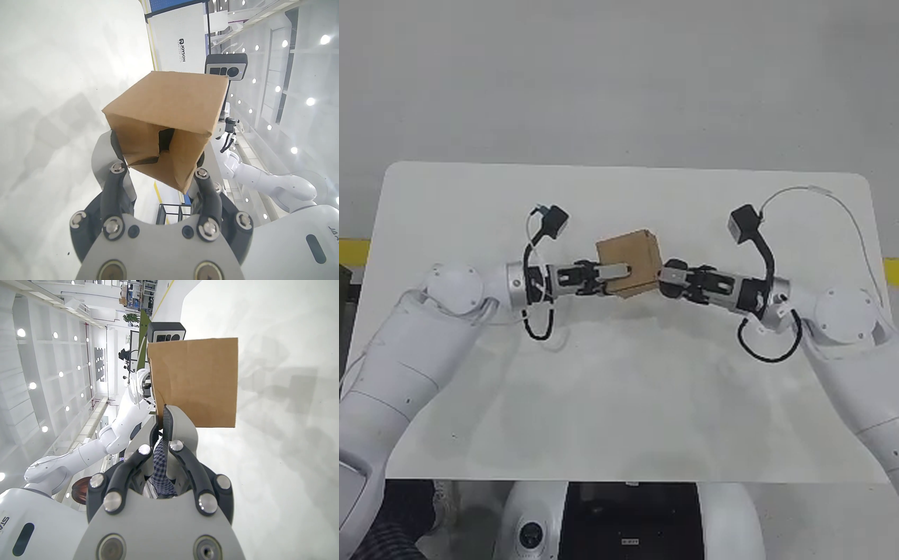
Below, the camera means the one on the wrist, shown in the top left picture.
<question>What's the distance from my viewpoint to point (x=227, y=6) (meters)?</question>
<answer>4.115</answer>
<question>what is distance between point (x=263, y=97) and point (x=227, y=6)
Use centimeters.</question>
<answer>359.4</answer>
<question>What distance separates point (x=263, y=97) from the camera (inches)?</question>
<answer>192.0</answer>
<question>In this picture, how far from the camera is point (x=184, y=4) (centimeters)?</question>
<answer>200.6</answer>
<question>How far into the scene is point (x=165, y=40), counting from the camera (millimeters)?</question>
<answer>2360</answer>
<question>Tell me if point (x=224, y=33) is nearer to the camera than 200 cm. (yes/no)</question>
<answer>No</answer>
